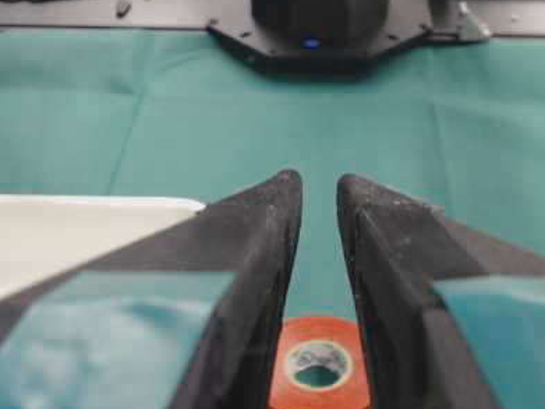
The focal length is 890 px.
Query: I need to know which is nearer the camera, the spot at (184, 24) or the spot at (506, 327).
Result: The spot at (506, 327).
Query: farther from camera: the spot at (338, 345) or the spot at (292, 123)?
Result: The spot at (292, 123).
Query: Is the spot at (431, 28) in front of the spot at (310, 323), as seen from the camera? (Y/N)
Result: N.
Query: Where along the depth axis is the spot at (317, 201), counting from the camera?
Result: 570 mm.
